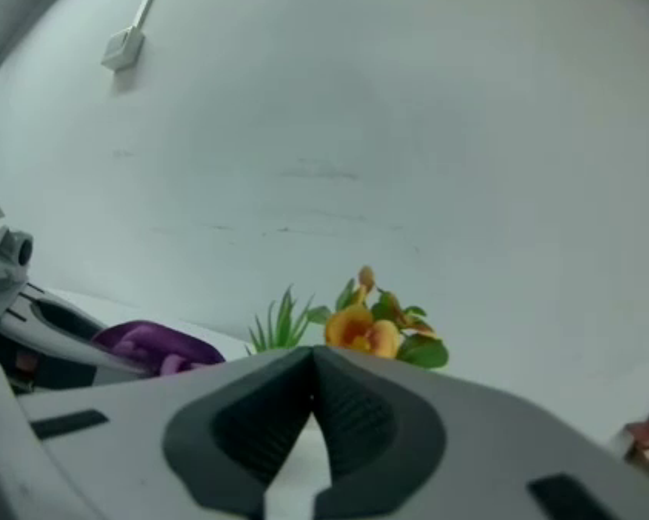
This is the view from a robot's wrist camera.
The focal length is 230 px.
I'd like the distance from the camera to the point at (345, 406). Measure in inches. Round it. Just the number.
3

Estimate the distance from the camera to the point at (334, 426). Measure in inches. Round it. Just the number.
3

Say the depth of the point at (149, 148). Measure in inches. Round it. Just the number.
13

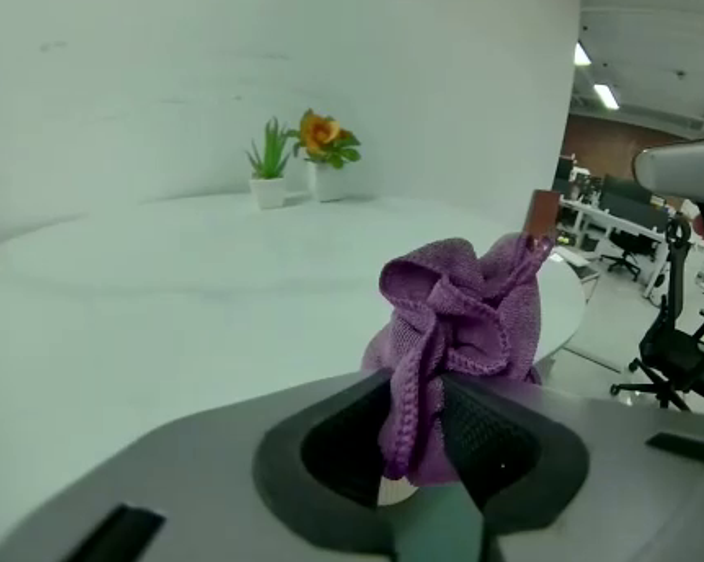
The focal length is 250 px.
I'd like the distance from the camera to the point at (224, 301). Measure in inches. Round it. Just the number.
8

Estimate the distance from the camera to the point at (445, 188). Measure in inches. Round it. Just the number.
28

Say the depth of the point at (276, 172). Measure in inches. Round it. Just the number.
14

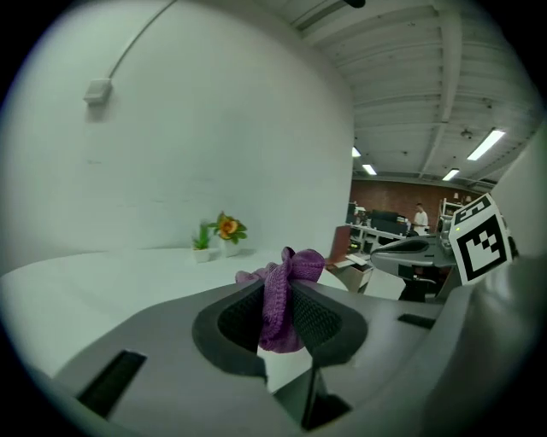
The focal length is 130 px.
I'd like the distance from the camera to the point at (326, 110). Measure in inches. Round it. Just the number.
34

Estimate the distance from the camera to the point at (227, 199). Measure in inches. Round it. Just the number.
21

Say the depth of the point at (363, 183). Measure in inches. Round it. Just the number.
171

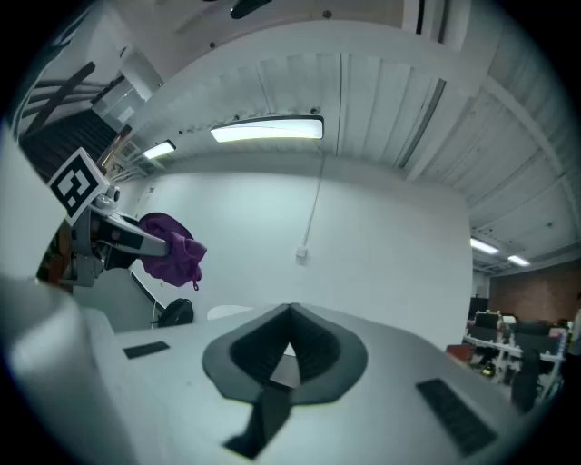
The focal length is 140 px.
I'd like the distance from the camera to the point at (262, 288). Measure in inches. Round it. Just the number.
46

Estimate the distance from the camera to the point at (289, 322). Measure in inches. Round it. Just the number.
4

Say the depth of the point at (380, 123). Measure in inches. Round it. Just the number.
37

